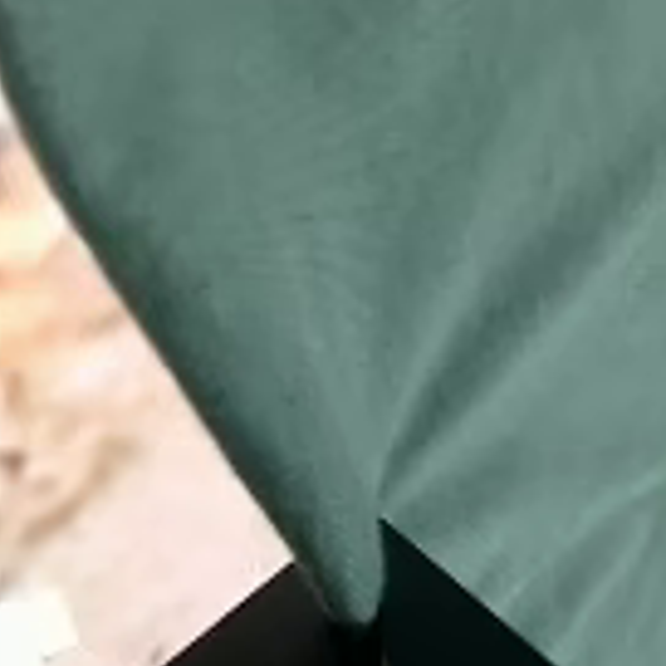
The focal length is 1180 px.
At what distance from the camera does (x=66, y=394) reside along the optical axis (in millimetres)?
210

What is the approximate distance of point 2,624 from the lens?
0.22 metres

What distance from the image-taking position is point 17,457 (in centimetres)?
20.9

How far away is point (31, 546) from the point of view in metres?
0.22

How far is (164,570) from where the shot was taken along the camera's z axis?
0.24m

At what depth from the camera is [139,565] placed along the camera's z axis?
23.7cm

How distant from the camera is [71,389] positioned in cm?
21.1

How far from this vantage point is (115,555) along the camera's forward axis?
0.23 meters

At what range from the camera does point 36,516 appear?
0.22m

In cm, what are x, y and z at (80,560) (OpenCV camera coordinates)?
(-4.9, 4.4, 22.7)
